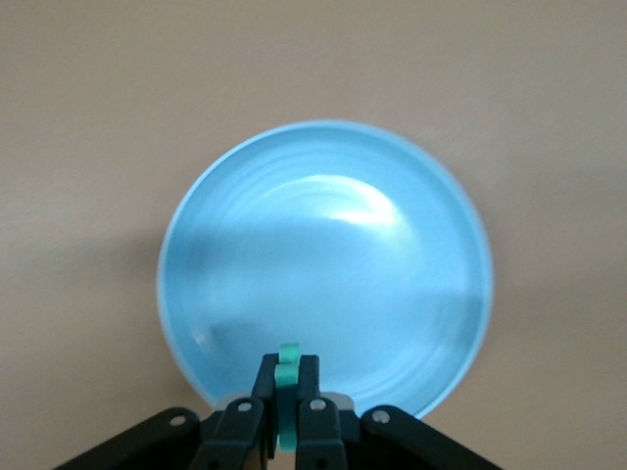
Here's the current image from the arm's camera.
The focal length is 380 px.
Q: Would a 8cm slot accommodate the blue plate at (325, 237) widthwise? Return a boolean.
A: false
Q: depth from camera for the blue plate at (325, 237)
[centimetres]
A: 24.2cm
